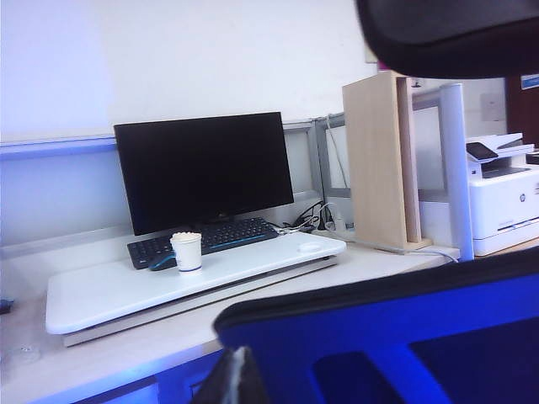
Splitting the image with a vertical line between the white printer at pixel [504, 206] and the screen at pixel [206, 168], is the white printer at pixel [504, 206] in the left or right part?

Right.

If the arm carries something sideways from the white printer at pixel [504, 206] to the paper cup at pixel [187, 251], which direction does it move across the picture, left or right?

Left.

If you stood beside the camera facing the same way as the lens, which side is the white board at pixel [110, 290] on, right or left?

Left.

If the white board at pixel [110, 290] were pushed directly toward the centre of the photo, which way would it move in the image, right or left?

Right.

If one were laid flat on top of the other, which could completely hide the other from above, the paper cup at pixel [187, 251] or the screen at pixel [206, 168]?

The screen.

